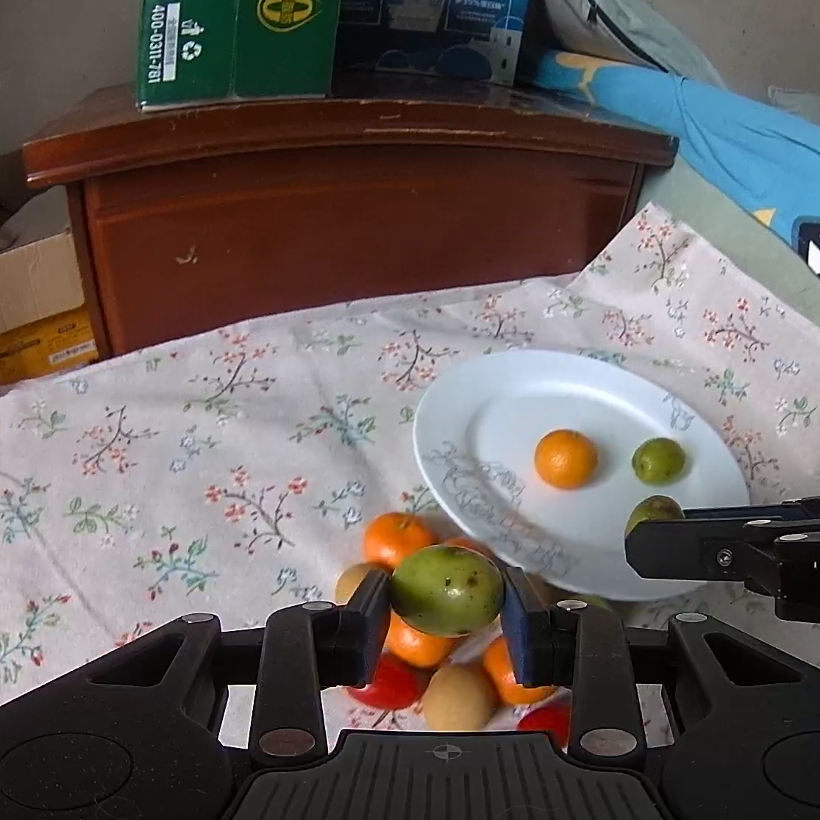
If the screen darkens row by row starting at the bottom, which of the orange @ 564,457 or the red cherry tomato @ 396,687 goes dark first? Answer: the red cherry tomato
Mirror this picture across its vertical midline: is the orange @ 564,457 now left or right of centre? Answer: left
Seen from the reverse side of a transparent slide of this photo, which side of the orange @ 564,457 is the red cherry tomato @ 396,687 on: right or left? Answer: right
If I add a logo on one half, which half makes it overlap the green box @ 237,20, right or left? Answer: left
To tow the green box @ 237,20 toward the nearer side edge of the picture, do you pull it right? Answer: no
